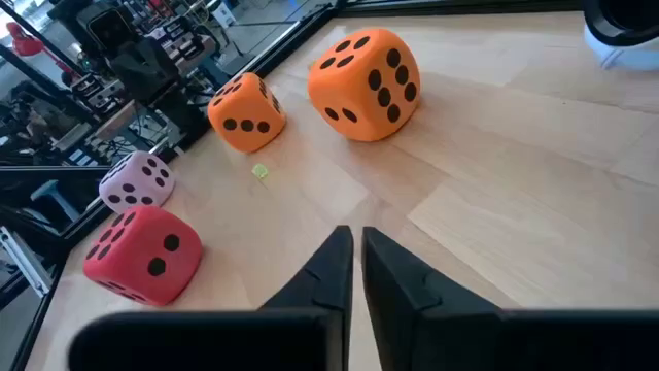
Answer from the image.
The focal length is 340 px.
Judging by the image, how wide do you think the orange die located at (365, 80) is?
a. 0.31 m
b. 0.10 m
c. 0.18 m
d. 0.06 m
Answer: b
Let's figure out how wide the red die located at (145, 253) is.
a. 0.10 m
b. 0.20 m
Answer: a
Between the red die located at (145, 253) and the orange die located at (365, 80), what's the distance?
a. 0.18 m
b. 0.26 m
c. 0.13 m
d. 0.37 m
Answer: b
